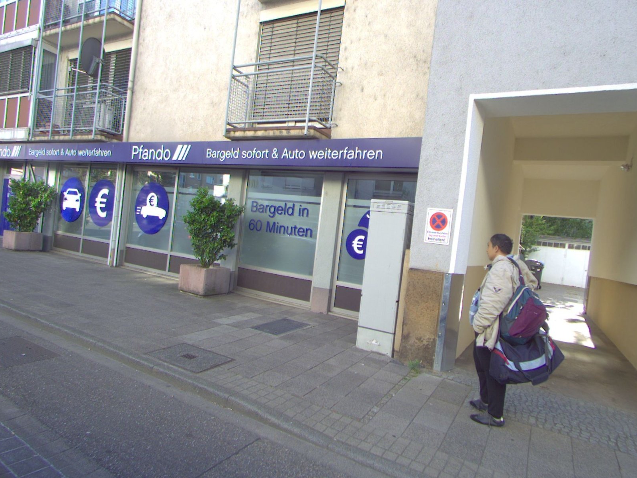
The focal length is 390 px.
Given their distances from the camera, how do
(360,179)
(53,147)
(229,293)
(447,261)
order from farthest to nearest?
(53,147) > (229,293) > (360,179) > (447,261)

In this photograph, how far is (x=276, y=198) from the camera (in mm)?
7547

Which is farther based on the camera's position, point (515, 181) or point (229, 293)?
point (515, 181)

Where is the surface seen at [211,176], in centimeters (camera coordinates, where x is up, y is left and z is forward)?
(157, 281, 1049)

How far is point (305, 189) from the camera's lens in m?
10.4

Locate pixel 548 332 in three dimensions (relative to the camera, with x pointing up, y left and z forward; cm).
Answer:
(-72, -185, 308)

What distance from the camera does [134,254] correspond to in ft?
31.9

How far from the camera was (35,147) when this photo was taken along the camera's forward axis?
11.1 meters

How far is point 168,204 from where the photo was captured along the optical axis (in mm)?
9206

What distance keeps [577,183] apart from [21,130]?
54.9ft

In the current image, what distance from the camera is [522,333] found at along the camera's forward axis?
2.95 metres

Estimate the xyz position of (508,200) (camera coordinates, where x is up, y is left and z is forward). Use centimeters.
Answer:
(85, -441, 897)

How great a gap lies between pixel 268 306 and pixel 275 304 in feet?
0.70

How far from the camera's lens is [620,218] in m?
8.09

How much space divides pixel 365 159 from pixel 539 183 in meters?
9.74

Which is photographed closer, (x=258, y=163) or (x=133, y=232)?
(x=258, y=163)

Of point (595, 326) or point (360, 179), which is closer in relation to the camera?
point (360, 179)

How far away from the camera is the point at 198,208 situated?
7158 millimetres

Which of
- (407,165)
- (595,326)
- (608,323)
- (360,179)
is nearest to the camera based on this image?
(407,165)

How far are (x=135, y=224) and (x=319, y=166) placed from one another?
231 inches

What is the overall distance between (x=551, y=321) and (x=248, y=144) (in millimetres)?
5819

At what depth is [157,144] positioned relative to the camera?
28.3ft

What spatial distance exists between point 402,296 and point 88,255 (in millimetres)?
9244
